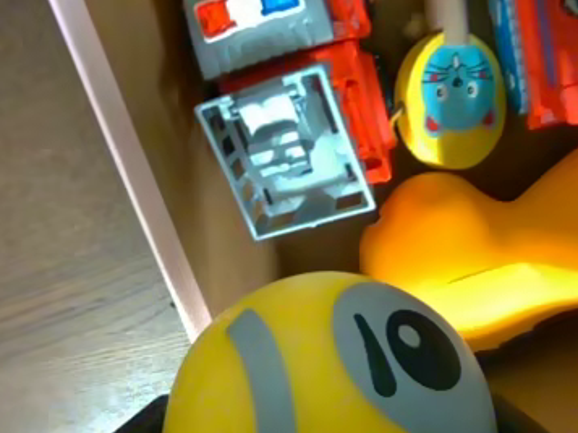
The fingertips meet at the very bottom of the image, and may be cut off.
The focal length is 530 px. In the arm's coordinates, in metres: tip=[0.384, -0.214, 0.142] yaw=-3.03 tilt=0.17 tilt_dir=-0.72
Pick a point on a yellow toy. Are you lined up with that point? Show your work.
Yellow toy: at (331, 419)
Going straight down, the gripper lands at: (366, 234)
Offset right in the picture: about 0.003 m
Offset up in the picture: about 0.018 m (measured parallel to the ground, though from here the point appears below the landing spot)
Picture right, in the arm's axes = (cos(yaw), sin(yaw)) = (cos(-3.03), sin(-3.03)) = (-0.994, -0.111)
Picture up, in the arm's axes = (-sin(yaw), cos(yaw)) = (0.111, -0.994)
Move = offset right * picture right + offset up * picture up = 0.003 * (-0.994, -0.111) + 0.018 * (0.111, -0.994) = (-0.001, -0.018) m
Goal = tip + move = (0.384, -0.214) + (-0.001, -0.018) = (0.383, -0.232) m
Length of the move = sqrt((-0.001)^2 + (-0.018)^2) = 0.018 m
Lined up (within 0.02 m)? 0.018 < 0.02, so yes
